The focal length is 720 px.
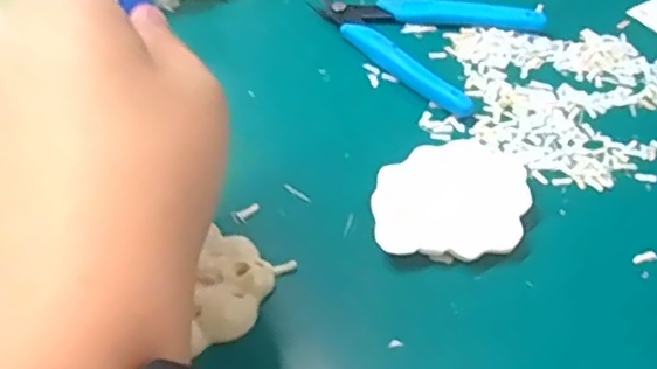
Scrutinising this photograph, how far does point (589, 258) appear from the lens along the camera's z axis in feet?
0.896

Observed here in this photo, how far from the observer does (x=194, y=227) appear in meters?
0.191

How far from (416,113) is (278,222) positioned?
0.294 feet

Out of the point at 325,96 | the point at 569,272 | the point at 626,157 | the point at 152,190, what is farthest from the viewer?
the point at 325,96

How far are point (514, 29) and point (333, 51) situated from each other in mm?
98

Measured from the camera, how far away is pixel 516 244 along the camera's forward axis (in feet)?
0.901

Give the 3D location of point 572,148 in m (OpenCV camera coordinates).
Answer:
(0.111, -0.016, 0.316)

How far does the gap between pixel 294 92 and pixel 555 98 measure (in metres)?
0.129

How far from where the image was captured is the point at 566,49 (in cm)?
36.8

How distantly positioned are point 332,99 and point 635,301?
0.173 metres

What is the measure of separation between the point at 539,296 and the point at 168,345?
152 millimetres

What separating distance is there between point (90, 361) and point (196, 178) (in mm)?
57

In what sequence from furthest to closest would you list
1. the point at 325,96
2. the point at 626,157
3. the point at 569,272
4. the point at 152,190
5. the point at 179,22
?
the point at 179,22 → the point at 325,96 → the point at 626,157 → the point at 569,272 → the point at 152,190

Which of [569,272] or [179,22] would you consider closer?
[569,272]

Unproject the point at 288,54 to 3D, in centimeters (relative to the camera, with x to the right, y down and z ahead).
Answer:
(-1.9, -6.7, 38.3)

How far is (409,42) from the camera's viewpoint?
0.384 metres

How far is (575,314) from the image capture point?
0.863ft

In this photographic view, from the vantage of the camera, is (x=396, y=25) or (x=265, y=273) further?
(x=396, y=25)

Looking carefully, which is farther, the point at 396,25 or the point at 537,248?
the point at 396,25

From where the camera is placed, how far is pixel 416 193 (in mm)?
291

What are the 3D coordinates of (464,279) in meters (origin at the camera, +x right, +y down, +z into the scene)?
(0.053, 0.037, 0.272)

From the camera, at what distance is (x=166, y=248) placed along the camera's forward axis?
7.20 inches

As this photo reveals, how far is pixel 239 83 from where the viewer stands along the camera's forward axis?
0.368 meters
